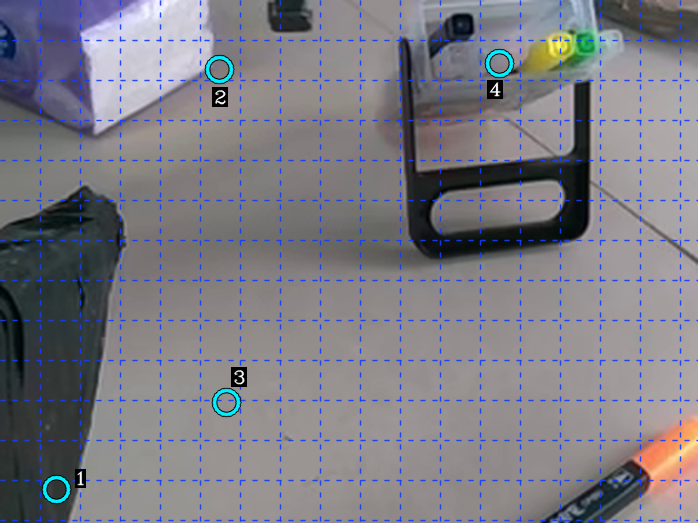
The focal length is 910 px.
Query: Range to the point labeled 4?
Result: ~32.3 centimeters.
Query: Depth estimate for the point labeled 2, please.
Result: ~47.5 centimeters.
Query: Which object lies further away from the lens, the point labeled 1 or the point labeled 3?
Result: The point labeled 3.
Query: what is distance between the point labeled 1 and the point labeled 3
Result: ~23.0 centimeters.
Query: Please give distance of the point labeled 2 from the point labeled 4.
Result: ~19.9 centimeters.
